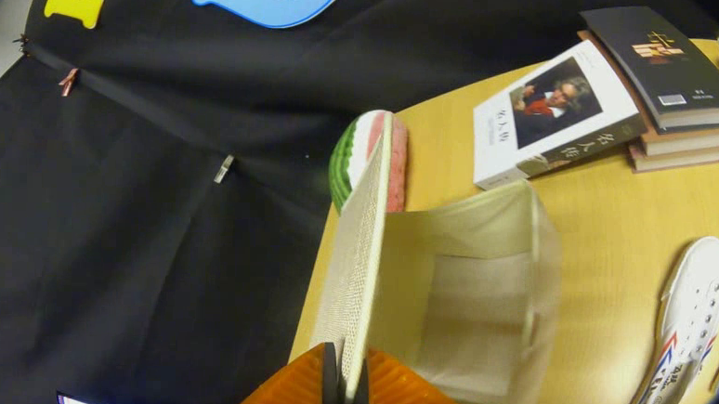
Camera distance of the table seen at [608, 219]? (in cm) 29.2 cm
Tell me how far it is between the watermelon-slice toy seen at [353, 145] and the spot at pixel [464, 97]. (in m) 0.287 m
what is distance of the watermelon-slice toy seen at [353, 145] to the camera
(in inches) 22.7 in
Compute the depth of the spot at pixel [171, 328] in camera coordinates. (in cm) 72.9 cm
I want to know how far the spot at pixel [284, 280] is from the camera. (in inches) 41.2 in
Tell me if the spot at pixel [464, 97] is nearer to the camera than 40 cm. no
